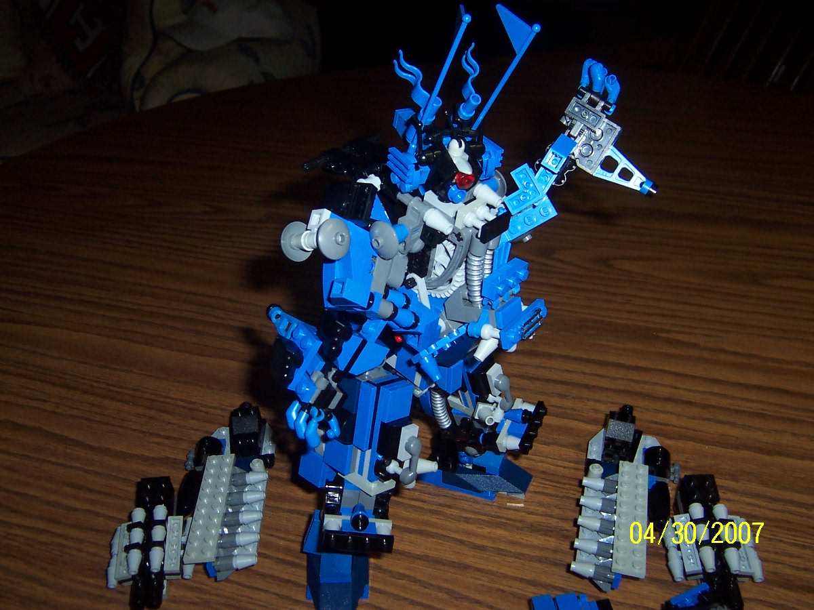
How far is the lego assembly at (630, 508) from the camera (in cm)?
48.4
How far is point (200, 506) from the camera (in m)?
0.490
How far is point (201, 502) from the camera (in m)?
0.490
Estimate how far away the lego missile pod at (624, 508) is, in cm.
48.4
